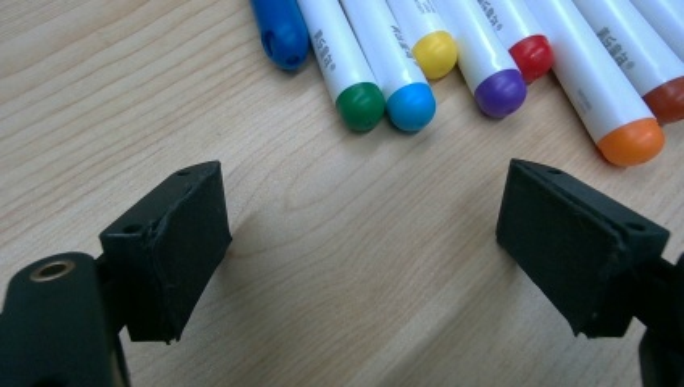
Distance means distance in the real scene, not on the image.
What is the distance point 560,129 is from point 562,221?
2.33 inches

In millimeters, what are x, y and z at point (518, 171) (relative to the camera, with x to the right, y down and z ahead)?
(42, -5, 83)

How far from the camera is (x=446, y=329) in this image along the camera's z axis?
9.1cm

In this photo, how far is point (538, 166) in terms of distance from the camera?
0.082m

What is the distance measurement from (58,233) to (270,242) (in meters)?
0.064

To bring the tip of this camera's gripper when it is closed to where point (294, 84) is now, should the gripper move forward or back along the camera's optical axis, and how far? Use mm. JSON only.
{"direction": "forward", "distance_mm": 18}

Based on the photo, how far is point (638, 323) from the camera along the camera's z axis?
8.9 cm

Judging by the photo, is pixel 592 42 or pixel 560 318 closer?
pixel 560 318

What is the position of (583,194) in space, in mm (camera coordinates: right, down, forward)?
(49, 0, 70)

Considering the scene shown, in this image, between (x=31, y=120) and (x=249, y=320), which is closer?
(x=249, y=320)

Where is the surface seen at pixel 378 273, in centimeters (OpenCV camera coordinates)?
(1.0, 2.2, 9.7)

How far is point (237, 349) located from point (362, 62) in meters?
0.092

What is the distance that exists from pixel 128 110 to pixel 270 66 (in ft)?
0.172

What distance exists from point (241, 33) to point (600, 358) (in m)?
0.156

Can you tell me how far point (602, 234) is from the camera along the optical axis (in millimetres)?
62

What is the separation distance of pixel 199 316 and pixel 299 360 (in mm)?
29

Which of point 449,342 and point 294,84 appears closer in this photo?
point 449,342

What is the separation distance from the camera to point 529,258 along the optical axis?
8.2 centimetres

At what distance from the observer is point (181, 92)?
4.93 inches

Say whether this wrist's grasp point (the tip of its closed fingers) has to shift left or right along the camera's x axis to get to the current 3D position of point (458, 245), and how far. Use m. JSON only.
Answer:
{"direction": "right", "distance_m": 0.029}

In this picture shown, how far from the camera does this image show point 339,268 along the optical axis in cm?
9.8

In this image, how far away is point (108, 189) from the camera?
11.0 centimetres

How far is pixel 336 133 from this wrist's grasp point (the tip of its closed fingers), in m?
0.019

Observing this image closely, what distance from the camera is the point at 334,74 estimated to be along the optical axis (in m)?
0.112

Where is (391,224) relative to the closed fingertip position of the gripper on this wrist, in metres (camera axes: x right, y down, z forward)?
(0.010, 0.014, -0.004)
